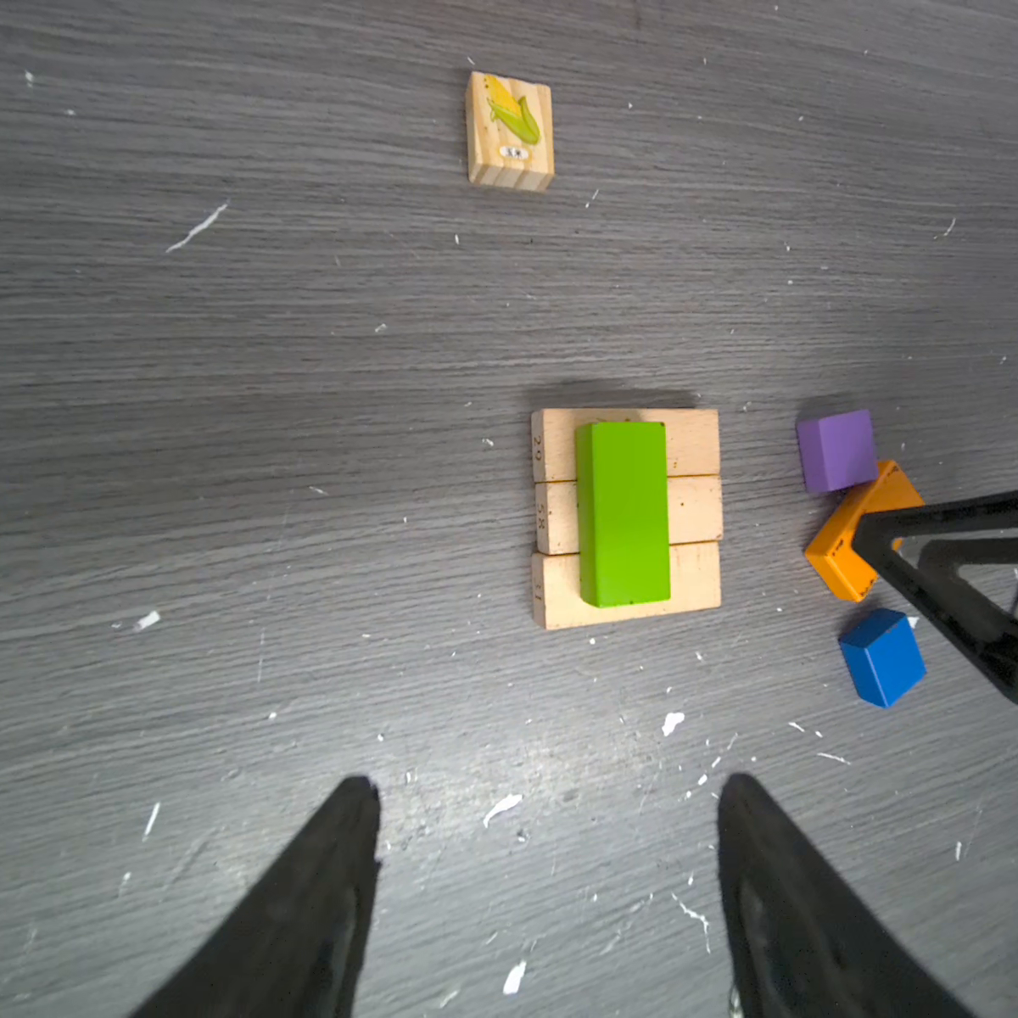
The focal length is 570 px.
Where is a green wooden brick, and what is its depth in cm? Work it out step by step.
Pixel: (622, 516)
Edge pixels: (579, 515), (668, 512)
Span in the image = √((668 - 579)² + (515 - 512)²) = 89 px
Real span ≈ 3.2 cm
Depth = focal length × real span / span in the image = 570 × 3.2 / 89 = 20.5 cm
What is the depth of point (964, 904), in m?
0.29
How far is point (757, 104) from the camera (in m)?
0.26
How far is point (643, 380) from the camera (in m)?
0.23
